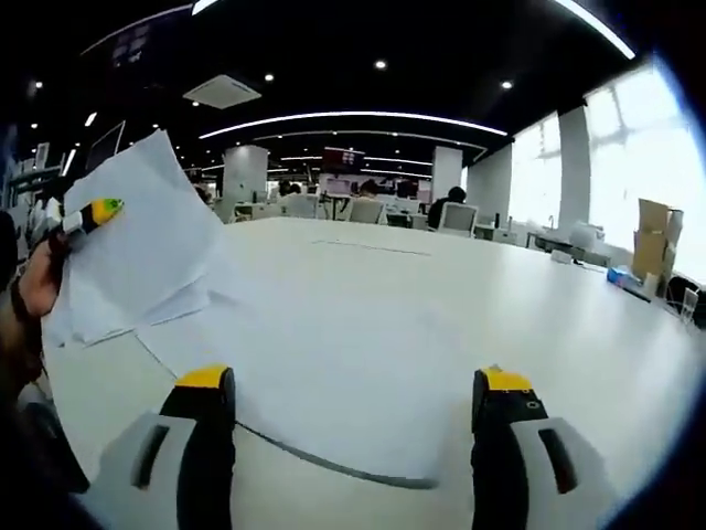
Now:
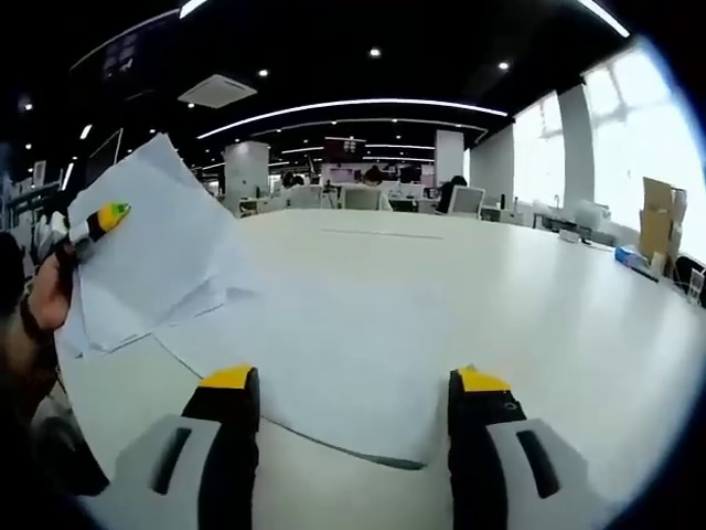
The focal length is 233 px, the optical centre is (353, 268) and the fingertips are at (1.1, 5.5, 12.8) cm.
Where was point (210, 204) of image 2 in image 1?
[200, 208]
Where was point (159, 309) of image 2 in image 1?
[142, 307]
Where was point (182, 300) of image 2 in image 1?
[166, 300]
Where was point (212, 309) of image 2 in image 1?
[195, 311]
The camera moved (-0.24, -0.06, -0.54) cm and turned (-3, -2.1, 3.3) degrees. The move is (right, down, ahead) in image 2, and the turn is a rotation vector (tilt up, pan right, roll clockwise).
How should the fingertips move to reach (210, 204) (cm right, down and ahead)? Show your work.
Same point in image 1: (200, 208)
Lens distortion: too large to triangulate
Depth ≈ 24.0 cm
Right of the camera ≈ -17.7 cm
Down from the camera ≈ -7.8 cm
From the fingertips = (right, down, depth) − fingertips = (-17.7, -7.8, 24.0) − (1.1, 5.5, 12.8) = (-18.8, -13.3, 11.2) cm
Would the fingertips close on that exact spot? no
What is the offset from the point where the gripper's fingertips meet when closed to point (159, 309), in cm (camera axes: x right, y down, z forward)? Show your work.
Same point in image 1: (142, 307)
Lens distortion: too large to triangulate
Depth ≈ 16.0 cm
Right of the camera ≈ -18.3 cm
Down from the camera ≈ 3.9 cm
From the fingertips = (right, down, depth) − fingertips = (-18.3, 3.9, 16.0) − (1.1, 5.5, 12.8) = (-19.4, -1.6, 3.2) cm
Would the fingertips close on that exact spot? no
